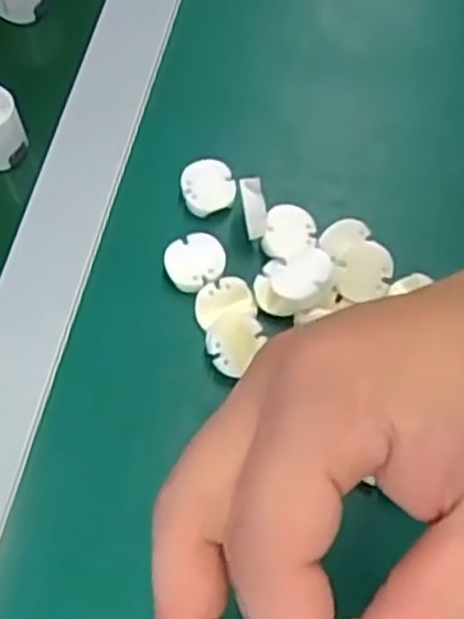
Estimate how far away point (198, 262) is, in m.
0.38
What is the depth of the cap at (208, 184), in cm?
39.5
